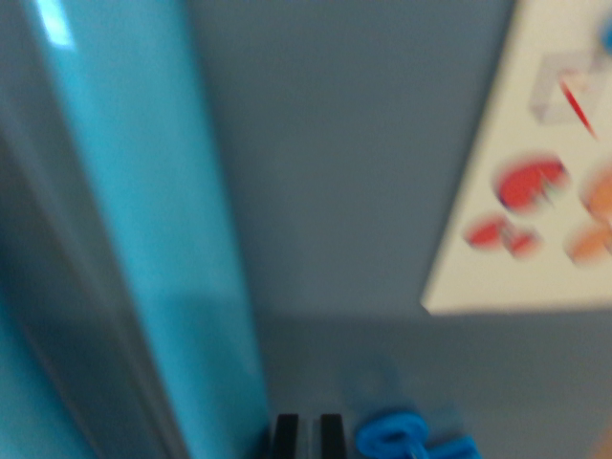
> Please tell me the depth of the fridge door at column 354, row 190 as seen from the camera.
13.6 centimetres, roughly.
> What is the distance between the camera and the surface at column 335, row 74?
The camera is 11.8 centimetres from the surface at column 335, row 74.
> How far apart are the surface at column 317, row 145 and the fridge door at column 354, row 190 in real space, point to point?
They're about 1.5 centimetres apart.
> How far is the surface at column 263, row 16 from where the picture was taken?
Around 11.1 centimetres.
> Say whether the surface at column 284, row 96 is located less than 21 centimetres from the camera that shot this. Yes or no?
Yes
